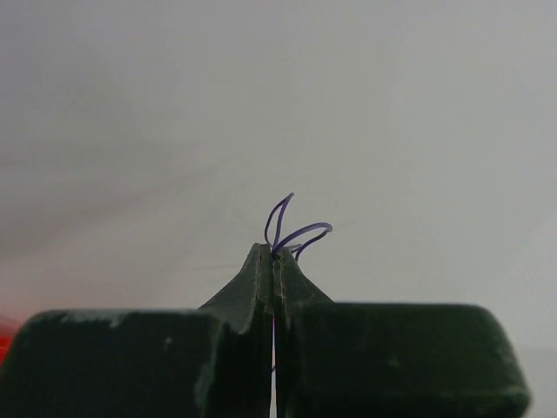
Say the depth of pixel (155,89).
approximately 17.1 cm

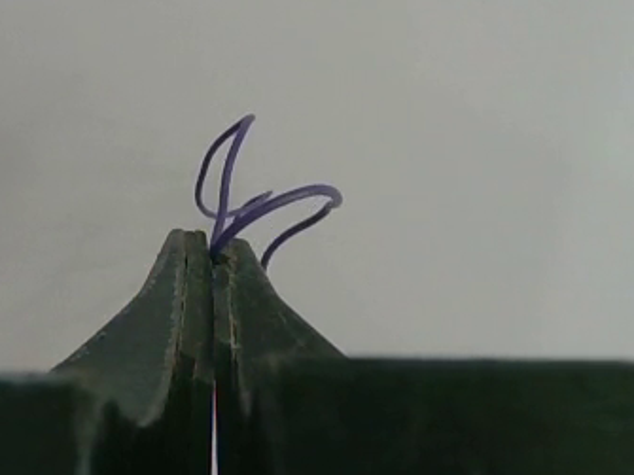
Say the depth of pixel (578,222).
approximately 31.9 cm

